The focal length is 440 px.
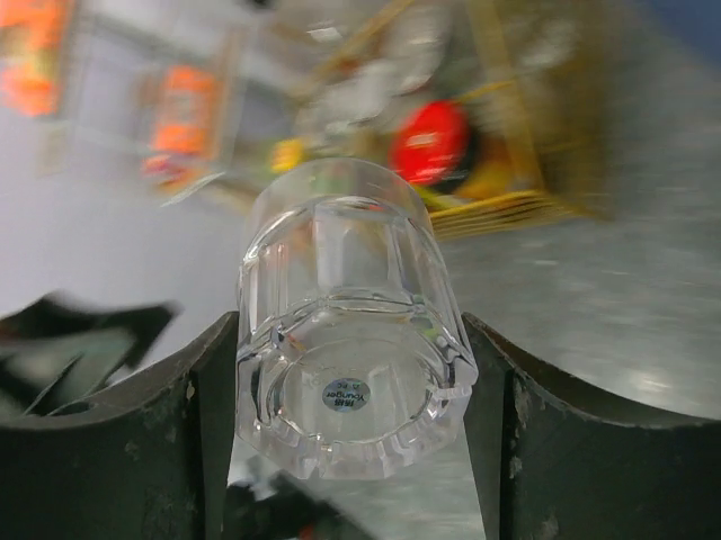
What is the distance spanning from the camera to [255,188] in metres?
0.777

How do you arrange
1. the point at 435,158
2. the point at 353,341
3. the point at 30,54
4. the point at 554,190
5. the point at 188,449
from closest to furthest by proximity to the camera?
the point at 188,449 < the point at 353,341 < the point at 435,158 < the point at 554,190 < the point at 30,54

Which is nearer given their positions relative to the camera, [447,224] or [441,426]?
[441,426]

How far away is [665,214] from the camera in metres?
0.346

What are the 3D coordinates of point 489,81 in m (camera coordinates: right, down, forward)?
(0.095, -0.138, 0.319)

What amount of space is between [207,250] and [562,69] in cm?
71.3

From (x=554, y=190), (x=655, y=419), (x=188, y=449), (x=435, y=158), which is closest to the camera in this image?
(x=655, y=419)

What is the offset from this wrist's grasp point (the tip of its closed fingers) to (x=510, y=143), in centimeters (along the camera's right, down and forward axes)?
(12.0, -11.7, 19.0)

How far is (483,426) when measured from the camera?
0.387 feet

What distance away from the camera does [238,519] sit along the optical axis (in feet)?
1.959

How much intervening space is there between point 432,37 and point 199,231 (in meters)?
0.683

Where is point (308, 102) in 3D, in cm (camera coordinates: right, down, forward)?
(-5.6, -18.6, 48.7)

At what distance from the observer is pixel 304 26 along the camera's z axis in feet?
1.347

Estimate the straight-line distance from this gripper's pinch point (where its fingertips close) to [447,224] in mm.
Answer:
337

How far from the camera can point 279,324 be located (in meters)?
0.111

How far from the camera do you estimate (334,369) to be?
0.119m

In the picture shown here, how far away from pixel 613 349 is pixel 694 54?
244 millimetres

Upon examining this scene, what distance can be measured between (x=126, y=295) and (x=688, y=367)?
2.718ft

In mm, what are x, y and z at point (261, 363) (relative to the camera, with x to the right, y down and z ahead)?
(-25, 25, 116)

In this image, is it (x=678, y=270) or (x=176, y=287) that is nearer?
(x=678, y=270)

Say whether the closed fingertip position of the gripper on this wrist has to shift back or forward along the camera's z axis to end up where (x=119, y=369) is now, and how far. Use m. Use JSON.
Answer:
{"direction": "forward", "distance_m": 0.163}

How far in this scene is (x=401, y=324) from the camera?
0.113 m

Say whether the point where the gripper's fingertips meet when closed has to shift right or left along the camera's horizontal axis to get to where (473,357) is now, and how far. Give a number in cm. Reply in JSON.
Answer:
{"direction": "right", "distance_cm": 3.4}

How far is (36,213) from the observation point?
0.728 m

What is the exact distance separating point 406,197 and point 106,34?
2.842ft

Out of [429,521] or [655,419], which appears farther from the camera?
[429,521]

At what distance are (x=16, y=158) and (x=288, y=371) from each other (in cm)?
83.0
